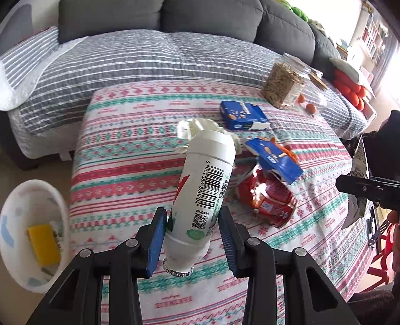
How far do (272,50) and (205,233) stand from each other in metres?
1.168

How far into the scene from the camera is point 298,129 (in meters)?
0.367

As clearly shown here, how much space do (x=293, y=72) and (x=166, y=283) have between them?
495 millimetres

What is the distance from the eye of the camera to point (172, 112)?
0.289 m

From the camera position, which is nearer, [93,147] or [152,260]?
[152,260]

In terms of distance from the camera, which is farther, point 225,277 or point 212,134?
point 225,277

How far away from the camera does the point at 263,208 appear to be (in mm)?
181

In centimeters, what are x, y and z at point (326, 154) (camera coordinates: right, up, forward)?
(34.5, 2.7, 34.2)

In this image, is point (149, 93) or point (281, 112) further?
point (281, 112)

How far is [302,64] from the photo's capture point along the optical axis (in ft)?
0.987

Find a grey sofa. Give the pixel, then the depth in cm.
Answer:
(172, 53), 38.2 cm

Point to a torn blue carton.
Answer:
[272, 159]

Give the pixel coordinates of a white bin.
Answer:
(32, 229)

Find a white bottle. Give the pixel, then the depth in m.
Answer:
(206, 188), 0.106 m

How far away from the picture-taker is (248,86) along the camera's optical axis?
17.29 inches

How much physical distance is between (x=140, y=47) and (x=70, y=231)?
459 millimetres

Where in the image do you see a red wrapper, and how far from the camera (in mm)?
[267, 201], 186 mm

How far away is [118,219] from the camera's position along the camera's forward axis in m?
0.164

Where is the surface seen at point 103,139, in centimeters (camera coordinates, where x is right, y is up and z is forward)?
(-15.3, 3.9, 22.3)

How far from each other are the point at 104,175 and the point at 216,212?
0.162 metres

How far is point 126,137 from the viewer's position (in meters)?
0.233

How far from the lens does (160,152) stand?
0.762 feet

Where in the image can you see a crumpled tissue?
[198, 129]
